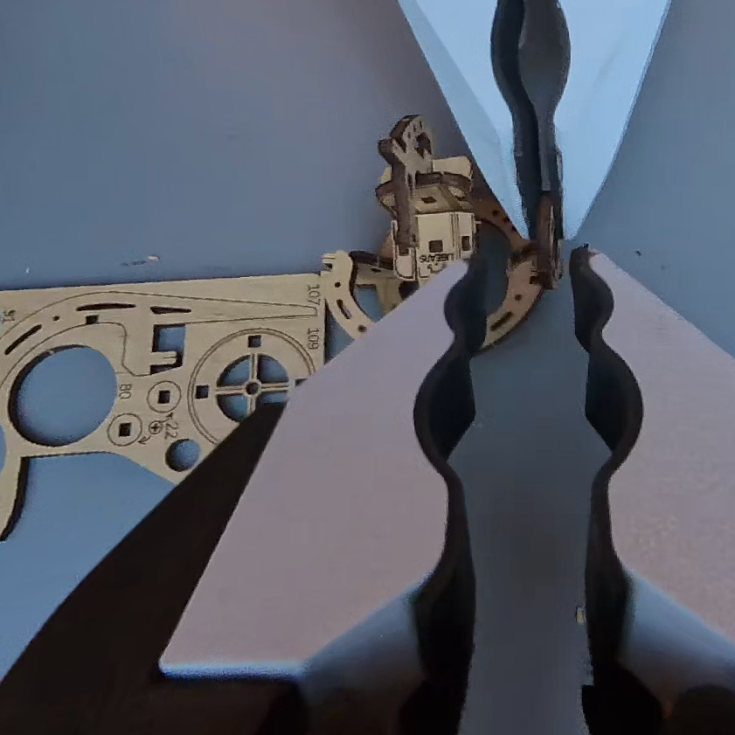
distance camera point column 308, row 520 I'd estimate 8.3 centimetres.
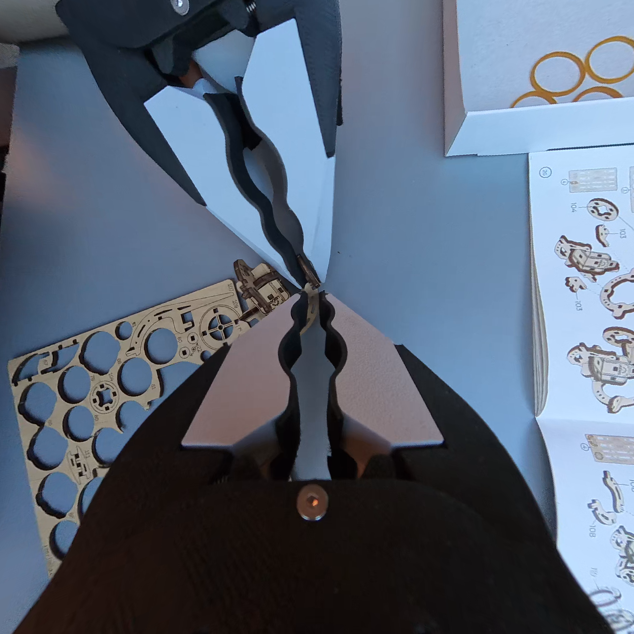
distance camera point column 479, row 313 I'd estimate 15.8 centimetres.
